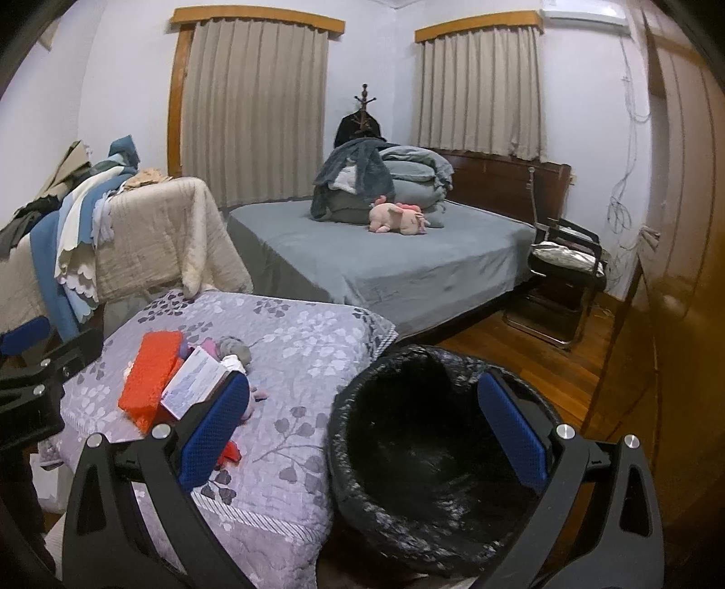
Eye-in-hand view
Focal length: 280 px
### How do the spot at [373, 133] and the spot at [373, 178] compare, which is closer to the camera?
spot at [373, 178]

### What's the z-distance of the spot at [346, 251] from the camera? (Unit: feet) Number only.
3.5

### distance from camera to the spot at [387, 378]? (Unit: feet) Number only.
1.3

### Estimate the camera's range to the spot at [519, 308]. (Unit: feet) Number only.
5.3

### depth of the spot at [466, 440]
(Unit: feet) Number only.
1.4

